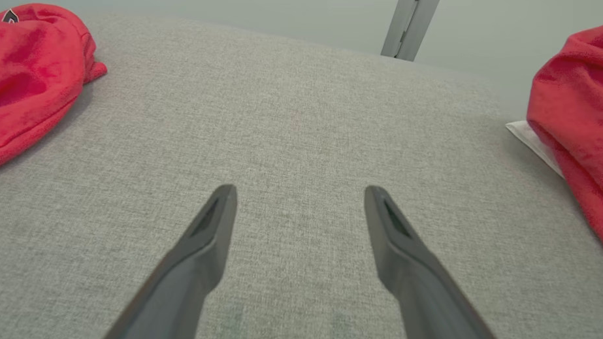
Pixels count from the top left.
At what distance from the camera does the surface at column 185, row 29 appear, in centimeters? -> 35.2
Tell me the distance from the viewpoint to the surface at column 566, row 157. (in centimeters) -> 23.4
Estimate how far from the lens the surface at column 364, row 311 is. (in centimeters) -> 15.0
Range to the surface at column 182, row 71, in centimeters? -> 27.4
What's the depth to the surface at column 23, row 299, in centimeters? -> 12.7
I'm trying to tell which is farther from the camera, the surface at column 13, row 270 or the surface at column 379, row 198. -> surface at column 13, row 270
